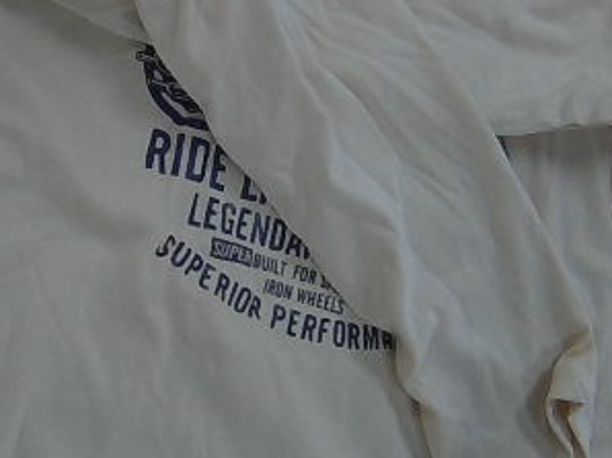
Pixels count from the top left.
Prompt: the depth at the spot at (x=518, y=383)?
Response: Approx. 42.1 cm.

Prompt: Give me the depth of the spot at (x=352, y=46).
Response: Approx. 38.5 cm.

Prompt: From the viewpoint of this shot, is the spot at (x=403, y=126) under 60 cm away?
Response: Yes.

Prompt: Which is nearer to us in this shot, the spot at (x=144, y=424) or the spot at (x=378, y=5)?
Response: The spot at (x=144, y=424).

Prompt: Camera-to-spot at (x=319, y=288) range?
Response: Approx. 37.8 cm.

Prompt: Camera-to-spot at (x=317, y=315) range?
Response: Approx. 37.6 cm.

